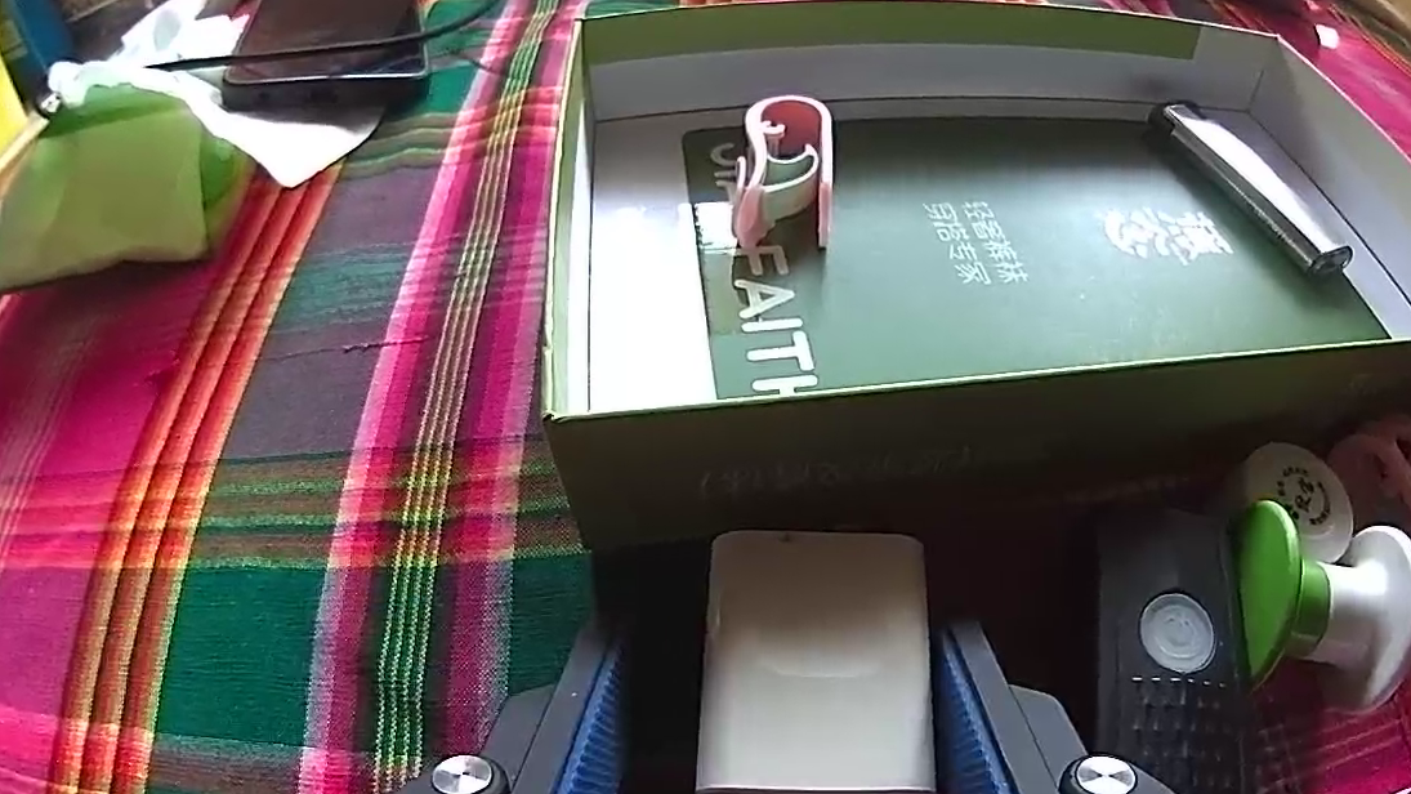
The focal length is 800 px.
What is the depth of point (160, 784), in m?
0.102
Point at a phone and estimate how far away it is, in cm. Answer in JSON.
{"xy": [324, 30], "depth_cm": 23.8}
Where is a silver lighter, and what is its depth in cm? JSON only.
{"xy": [1257, 182], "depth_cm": 19.7}
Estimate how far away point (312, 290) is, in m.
0.180
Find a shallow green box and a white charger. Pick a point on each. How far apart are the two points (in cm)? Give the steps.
Shallow green box: at (1037, 433), depth: about 12.4 cm
White charger: at (818, 685), depth: about 10.4 cm
Offset across the image: about 5.0 cm
Depth offset = 12.4 - 10.4 = 2.0 cm
Total distance = sqrt(offset across the image^2 + depth offset^2) = sqrt(5.0^2 + 2.0^2) = 5.4 cm
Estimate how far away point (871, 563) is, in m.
0.117
